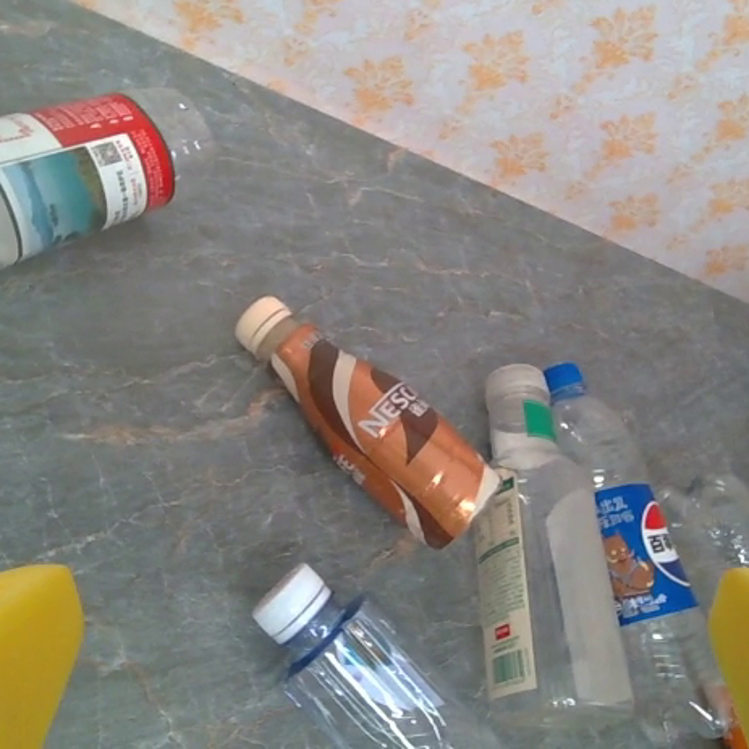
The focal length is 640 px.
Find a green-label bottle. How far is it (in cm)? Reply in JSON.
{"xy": [524, 586], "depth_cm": 31.6}
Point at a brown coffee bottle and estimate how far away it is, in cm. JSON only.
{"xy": [371, 442], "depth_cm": 32.0}
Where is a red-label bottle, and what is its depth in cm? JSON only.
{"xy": [57, 175], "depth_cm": 29.3}
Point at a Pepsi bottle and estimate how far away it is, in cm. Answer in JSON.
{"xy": [625, 539], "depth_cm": 37.4}
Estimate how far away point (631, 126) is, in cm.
54.1
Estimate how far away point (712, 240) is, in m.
0.659
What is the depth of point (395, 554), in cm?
35.0
